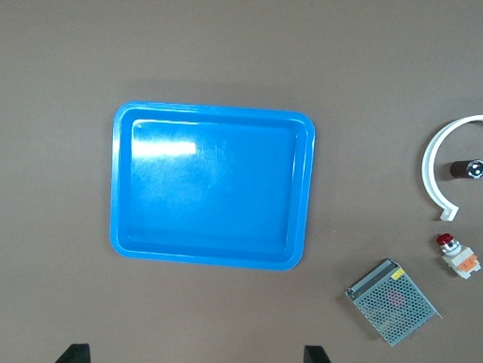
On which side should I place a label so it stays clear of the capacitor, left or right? left
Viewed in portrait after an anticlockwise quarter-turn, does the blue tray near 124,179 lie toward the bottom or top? bottom
